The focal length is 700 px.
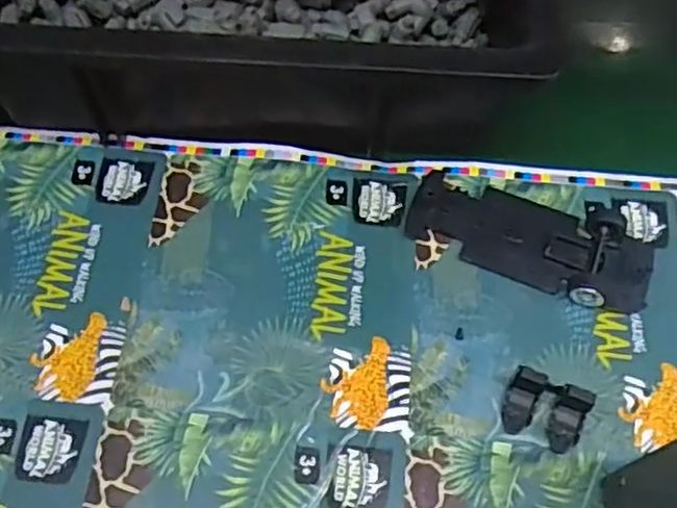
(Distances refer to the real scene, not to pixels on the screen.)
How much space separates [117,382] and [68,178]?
11.9cm

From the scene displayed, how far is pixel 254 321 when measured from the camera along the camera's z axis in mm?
345

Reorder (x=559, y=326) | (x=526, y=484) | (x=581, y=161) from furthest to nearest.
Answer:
1. (x=581, y=161)
2. (x=559, y=326)
3. (x=526, y=484)

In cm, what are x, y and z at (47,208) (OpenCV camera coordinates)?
(-15.4, -2.4, 37.0)

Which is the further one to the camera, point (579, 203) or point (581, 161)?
point (581, 161)

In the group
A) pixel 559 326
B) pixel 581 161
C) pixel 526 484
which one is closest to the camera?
pixel 526 484

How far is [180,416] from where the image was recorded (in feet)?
1.06

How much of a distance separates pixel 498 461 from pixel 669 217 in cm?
16.5

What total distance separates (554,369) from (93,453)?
0.22 m

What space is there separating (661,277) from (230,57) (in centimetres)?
24.2

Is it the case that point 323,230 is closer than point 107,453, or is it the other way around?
point 107,453

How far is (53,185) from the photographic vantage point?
1.232 feet

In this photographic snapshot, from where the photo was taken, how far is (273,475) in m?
0.31

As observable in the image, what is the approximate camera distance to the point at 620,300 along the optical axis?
34.9cm

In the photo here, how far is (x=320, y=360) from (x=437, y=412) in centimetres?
6.1

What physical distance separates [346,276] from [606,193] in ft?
0.50

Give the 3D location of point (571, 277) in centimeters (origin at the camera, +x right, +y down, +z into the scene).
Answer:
(11.7, 1.2, 35.1)

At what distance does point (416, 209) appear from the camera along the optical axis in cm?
37.3

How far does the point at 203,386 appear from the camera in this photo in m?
0.33

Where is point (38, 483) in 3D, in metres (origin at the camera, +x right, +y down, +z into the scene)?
(-0.134, 0.102, 0.310)

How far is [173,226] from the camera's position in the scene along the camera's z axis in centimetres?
36.8

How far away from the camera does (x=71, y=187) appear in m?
0.38

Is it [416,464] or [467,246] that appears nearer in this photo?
[416,464]
